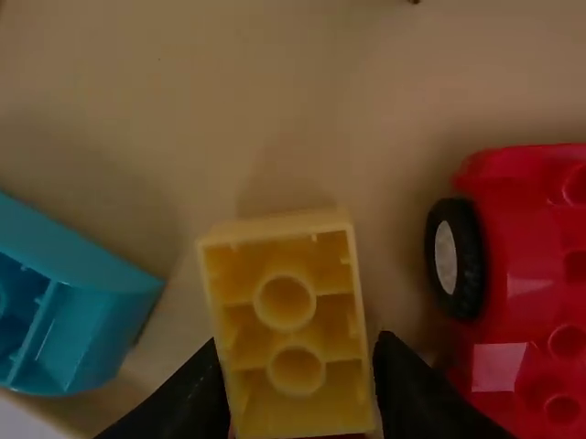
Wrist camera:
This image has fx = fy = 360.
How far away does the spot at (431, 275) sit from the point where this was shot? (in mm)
88mm

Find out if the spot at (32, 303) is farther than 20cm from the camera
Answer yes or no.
No

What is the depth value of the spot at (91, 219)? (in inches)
3.9in

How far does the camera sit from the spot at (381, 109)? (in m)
0.089m

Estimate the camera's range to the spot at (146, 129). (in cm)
9.3cm

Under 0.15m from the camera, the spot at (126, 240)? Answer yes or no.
Yes

